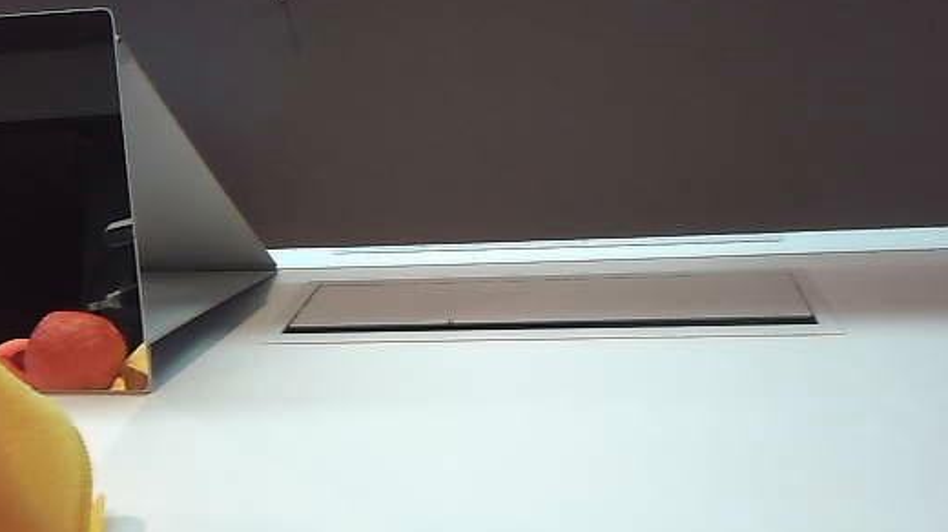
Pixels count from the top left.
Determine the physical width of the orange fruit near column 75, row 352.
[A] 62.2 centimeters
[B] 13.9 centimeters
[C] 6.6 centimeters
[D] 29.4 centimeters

C

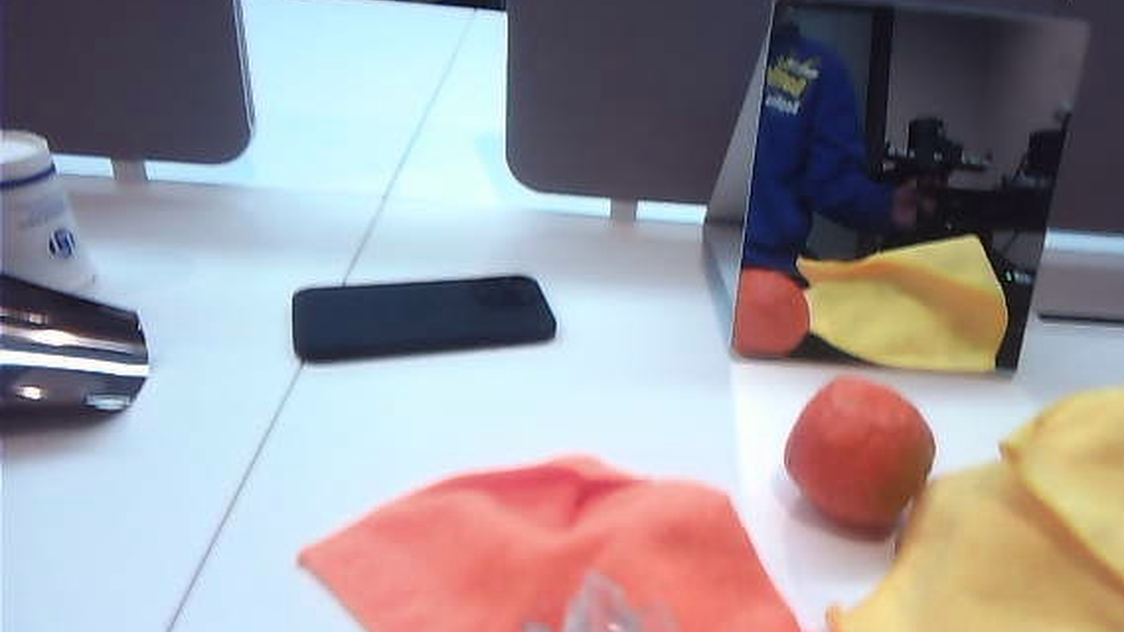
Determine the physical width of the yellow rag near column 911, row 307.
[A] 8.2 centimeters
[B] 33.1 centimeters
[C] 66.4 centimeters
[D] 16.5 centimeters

A

